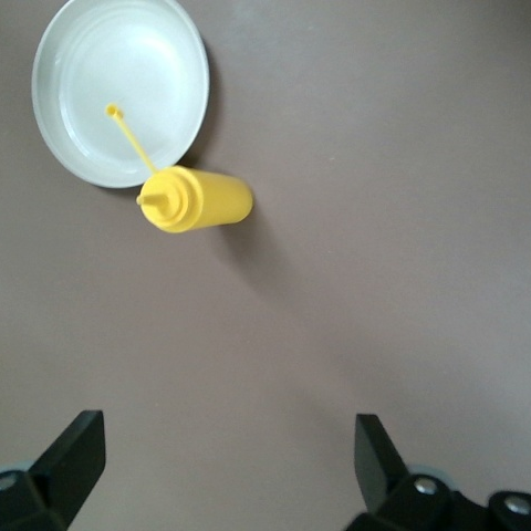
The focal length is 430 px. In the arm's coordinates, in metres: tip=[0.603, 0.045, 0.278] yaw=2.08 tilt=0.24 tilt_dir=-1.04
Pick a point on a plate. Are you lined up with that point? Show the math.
Plate: pixel (132, 54)
Going straight down, the gripper lands at: (314, 293)
Offset right in the image ≈ -0.189 m
Offset up in the image ≈ 0.246 m
Image right, in the arm's axes = (cos(yaw), sin(yaw)) = (cos(2.08), sin(2.08)) = (-0.487, 0.873)
Image up, in the arm's axes = (-sin(yaw), cos(yaw)) = (-0.873, -0.487)
Move = offset right · image right + offset up · image up = -0.189 · (-0.487, 0.873) + 0.246 · (-0.873, -0.487) = (-0.123, -0.285) m
Goal = tip + move = (0.603, 0.045) + (-0.123, -0.285) = (0.480, -0.240) m
Length of the move = √((-0.123)² + (-0.285)²) = 0.310 m
Lined up (within 0.02 m)? 0.310 ≥ 0.02, so no
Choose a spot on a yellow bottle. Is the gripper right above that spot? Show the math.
Yellow bottle: pixel (181, 199)
Going straight down, the gripper lands at: (314, 293)
Offset right in the image ≈ -0.078 m
Offset up in the image ≈ 0.090 m
Image right, in the arm's axes = (cos(yaw), sin(yaw)) = (cos(2.08), sin(2.08)) = (-0.487, 0.873)
Image up, in the arm's axes = (-sin(yaw), cos(yaw)) = (-0.873, -0.487)
Move = offset right · image right + offset up · image up = -0.078 · (-0.487, 0.873) + 0.090 · (-0.873, -0.487) = (-0.041, -0.112) m
Goal = tip + move = (0.603, 0.045) + (-0.041, -0.112) = (0.562, -0.067) m
Length of the move = √((-0.041)² + (-0.112)²) = 0.119 m
Lined up (within 0.02 m)? 0.119 ≥ 0.02, so no
